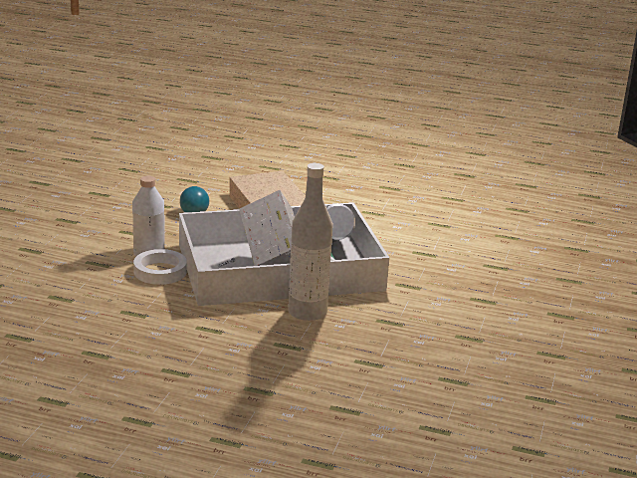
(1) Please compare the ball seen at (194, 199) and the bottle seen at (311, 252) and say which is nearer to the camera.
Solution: the bottle
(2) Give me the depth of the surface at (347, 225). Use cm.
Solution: 234 cm
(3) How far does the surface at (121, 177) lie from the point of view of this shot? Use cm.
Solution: 270 cm
